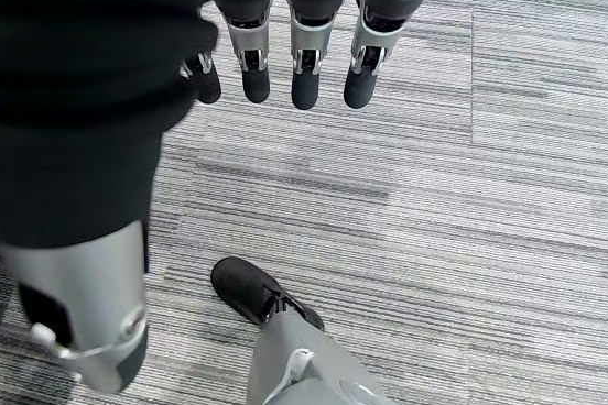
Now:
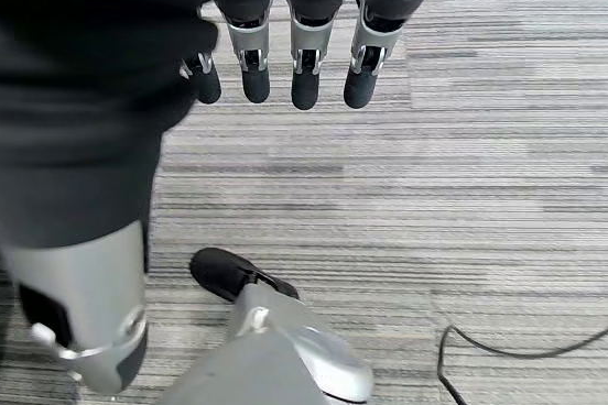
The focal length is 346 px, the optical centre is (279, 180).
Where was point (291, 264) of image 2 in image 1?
[319, 290]
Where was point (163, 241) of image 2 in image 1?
[186, 242]
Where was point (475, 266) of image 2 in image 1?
[521, 326]
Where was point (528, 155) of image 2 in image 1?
[592, 213]
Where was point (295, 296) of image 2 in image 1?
[322, 328]
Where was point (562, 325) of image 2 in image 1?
[606, 403]
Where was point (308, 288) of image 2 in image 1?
[335, 320]
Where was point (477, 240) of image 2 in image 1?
[527, 297]
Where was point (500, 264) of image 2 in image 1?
[549, 328]
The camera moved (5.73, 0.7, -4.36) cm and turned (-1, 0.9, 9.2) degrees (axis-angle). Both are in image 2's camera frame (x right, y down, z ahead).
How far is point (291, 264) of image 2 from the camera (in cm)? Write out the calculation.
Same point in image 1: (319, 290)
Lens distortion: small
With the camera's turn undone = (319, 290) rotated by (1, -0.9, -9.2) degrees = (330, 276)
Parallax in x = 330 - 291 = 39 px
Pixels from centre = 330 - 279 = 51 px
Depth = (focal length * move right - pixels from centre * move ahead) / parallax = (346 * 5.73 - 51 * (-4.36)) / 39 = (1982.58 - (-222.36)) / 39 = 2204.94 / 39 = 56.5 cm
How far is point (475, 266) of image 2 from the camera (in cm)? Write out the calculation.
Same point in image 1: (521, 326)
Lens distortion: small
With the camera's turn undone = (521, 326) rotated by (1, -0.9, -9.2) degrees = (531, 278)
Parallax in x = 531 - 475 = 56 px
Pixels from centre = 531 - 279 = 252 px
Depth = (focal length * move right - pixels from centre * move ahead) / parallax = (346 * 5.73 - 252 * (-4.36)) / 56 = (1982.58 - (-1098.72)) / 56 = 3081.3 / 56 = 55.0 cm
